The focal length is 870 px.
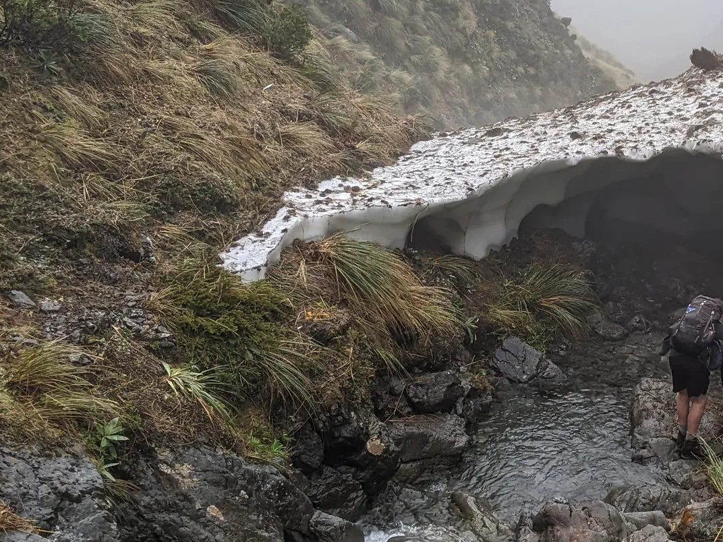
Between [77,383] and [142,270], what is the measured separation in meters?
1.69

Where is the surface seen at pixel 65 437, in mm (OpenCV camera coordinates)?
(-1949, 1130, 6596)

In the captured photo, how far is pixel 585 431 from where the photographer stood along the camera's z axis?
30.3ft

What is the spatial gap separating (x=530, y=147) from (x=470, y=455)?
4.30m

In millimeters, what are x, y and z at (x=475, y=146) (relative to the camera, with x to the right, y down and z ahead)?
(1669, -1787, 12227)

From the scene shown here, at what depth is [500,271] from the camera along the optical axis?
37.8ft

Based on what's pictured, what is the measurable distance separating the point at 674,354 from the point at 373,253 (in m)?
3.36

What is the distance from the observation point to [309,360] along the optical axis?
8227 mm

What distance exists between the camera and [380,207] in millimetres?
9939

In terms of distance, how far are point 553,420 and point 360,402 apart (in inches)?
93.3

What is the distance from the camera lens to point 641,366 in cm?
1052

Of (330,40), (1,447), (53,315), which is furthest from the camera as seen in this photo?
(330,40)

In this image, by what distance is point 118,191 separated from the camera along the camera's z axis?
919 centimetres

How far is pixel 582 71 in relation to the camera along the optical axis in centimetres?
3534

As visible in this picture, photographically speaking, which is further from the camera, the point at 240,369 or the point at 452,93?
the point at 452,93

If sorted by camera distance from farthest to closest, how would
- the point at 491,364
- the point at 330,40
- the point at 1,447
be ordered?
1. the point at 330,40
2. the point at 491,364
3. the point at 1,447

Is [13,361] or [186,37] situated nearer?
[13,361]

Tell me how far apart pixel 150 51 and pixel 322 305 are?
4.57 m

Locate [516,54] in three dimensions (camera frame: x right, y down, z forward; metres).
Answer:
(5.95, -8.29, 32.17)

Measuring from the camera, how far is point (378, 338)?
9.14m

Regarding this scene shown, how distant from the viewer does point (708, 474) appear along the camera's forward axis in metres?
7.70

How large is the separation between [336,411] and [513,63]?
25990 mm
